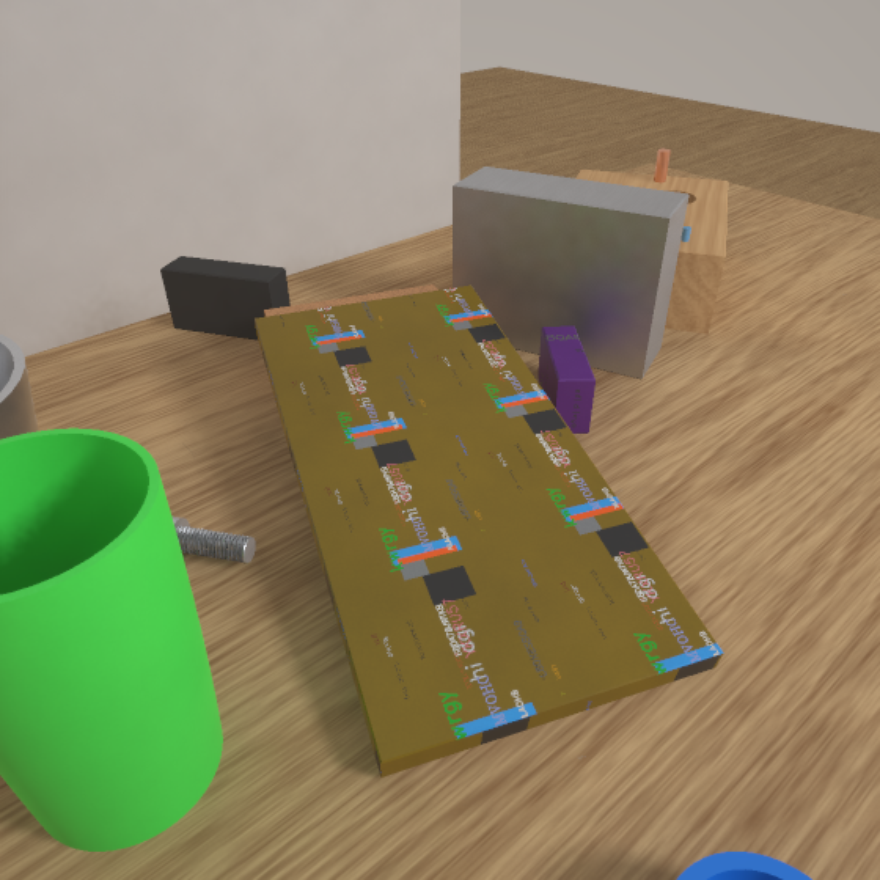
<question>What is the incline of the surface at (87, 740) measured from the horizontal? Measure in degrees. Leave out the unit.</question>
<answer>88</answer>
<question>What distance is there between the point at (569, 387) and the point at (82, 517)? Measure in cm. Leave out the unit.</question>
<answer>20.5</answer>
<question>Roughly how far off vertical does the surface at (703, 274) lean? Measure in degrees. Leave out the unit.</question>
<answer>0</answer>
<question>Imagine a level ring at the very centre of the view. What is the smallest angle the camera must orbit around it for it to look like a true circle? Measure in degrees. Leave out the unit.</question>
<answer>54</answer>
